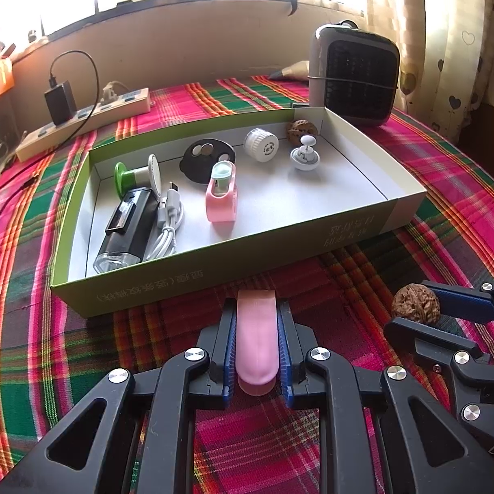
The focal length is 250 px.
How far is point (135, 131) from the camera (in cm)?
27.0
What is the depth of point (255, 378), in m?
0.090
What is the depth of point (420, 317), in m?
0.104
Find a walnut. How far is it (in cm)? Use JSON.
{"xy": [416, 303], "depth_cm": 10.8}
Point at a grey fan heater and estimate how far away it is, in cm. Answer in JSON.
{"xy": [355, 74], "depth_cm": 22.9}
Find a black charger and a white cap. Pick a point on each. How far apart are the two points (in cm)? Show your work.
Black charger: pixel (85, 122), depth ≈ 28.1 cm
White cap: pixel (261, 145), depth ≈ 19.7 cm
Gap in the image plane ≈ 27.8 cm
Depth gap = 28.1 − 19.7 = 8.4 cm
Distance = √(gap in the image plane² + depth gap²) = √(27.8² + 8.4²) = 29.0 cm
